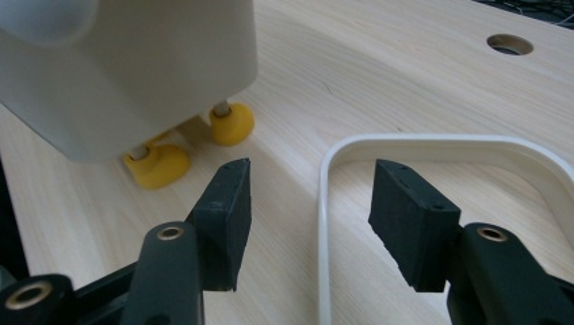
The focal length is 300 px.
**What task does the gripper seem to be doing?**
Gripping the rim of a white tray

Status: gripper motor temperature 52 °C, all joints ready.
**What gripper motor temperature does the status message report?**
The gripper motor temperature is 52 °C.

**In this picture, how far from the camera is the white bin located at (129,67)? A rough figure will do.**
Around 14 cm

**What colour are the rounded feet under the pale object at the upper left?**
The rounded feet are yellow.

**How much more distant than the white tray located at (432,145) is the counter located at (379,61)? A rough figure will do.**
Around 11 cm

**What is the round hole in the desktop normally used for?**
It is normally used for passing cables through the desk.

